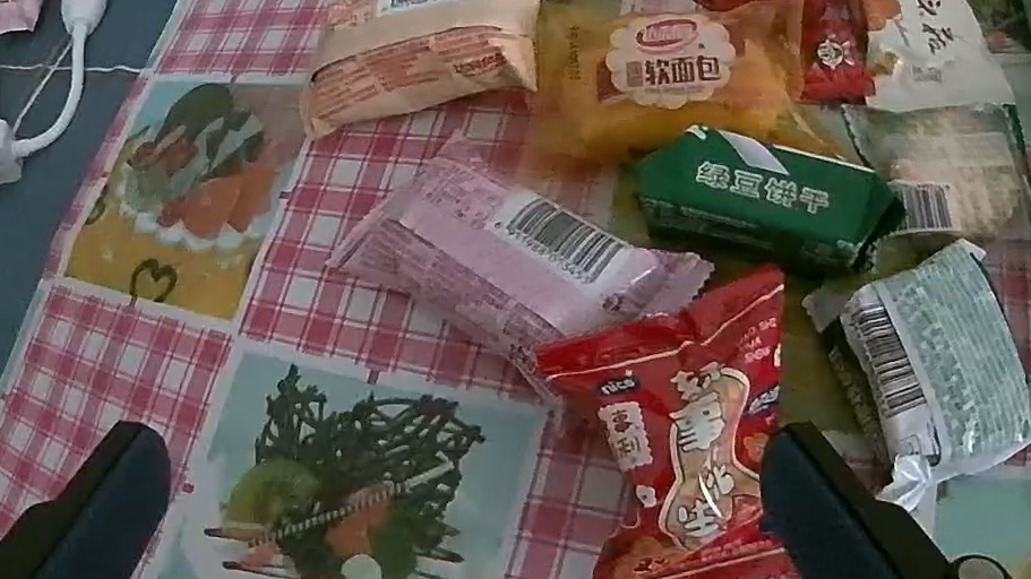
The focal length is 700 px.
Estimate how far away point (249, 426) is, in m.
0.237
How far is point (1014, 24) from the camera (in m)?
0.223
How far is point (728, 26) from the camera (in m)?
0.207
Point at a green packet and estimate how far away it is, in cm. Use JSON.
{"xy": [801, 209], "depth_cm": 17.8}
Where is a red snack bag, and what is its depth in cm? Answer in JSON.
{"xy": [681, 392], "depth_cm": 16.6}
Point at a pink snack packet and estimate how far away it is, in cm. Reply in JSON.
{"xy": [518, 270], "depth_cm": 19.7}
